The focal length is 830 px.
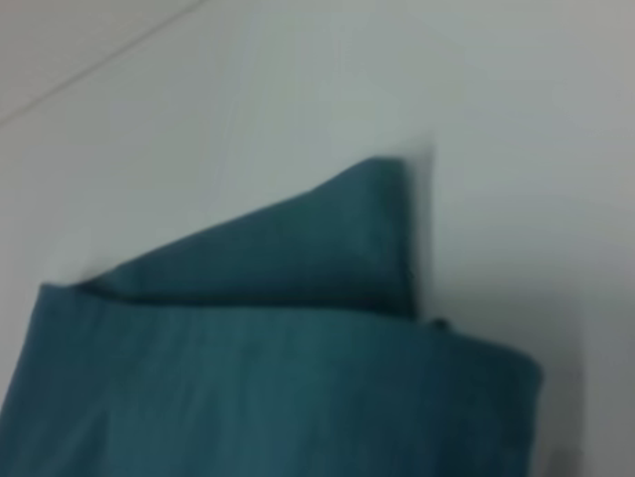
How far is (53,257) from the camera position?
0.458 metres

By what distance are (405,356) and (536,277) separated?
0.052m

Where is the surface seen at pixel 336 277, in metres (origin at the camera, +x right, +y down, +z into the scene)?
(0.007, 0.014, 0.303)

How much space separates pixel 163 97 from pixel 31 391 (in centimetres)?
16.0

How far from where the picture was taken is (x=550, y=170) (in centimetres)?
26.2

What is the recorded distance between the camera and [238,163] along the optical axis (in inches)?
14.50

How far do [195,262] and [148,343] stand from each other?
42mm

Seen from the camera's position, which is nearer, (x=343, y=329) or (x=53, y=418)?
(x=343, y=329)

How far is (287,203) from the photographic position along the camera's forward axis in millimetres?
337

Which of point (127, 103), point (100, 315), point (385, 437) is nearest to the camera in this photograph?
point (385, 437)

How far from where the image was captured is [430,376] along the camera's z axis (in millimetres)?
227

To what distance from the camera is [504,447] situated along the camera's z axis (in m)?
0.222

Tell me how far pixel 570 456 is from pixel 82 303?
25.6cm

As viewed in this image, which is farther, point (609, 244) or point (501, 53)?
point (501, 53)

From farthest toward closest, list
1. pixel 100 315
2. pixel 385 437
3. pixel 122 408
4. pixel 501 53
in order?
pixel 100 315
pixel 122 408
pixel 501 53
pixel 385 437

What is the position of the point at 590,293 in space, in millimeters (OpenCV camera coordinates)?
(78, 16, 242)

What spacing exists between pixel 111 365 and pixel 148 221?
7.6cm

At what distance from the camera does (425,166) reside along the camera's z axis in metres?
0.296

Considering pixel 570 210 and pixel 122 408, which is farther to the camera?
pixel 122 408

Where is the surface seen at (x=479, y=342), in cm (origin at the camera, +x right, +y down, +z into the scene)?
(4.4, 2.8, 22.8)

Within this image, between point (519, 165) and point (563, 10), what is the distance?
52 mm

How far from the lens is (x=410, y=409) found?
22.6 cm

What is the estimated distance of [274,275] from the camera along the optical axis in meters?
0.327
